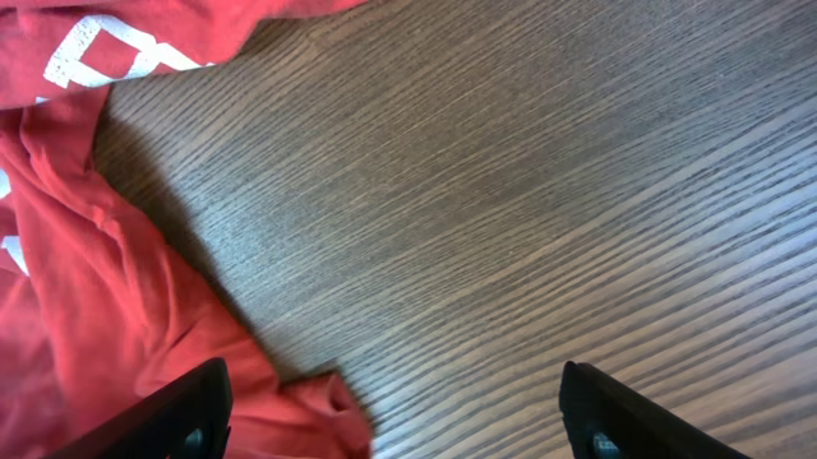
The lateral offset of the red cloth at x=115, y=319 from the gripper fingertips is 15 cm left.
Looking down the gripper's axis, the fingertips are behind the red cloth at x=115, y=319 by 10 cm.
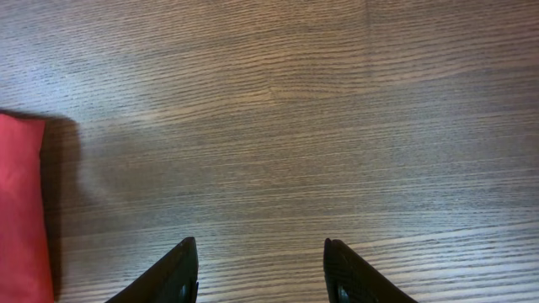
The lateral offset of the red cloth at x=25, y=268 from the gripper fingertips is 19 cm left.
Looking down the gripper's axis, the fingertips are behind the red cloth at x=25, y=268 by 8 cm.
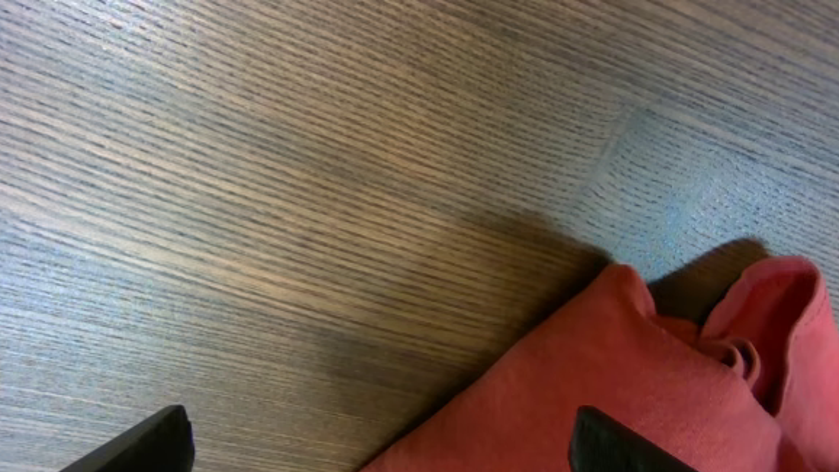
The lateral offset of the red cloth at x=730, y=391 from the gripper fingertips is 10 cm right.
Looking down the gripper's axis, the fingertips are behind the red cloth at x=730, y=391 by 3 cm.
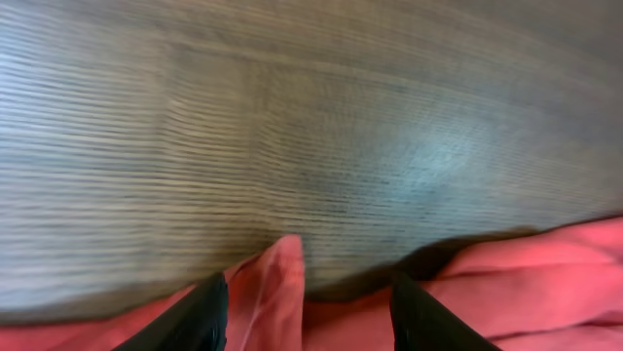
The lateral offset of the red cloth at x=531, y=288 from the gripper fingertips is 12 cm right.
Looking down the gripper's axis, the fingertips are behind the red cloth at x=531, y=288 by 6 cm.
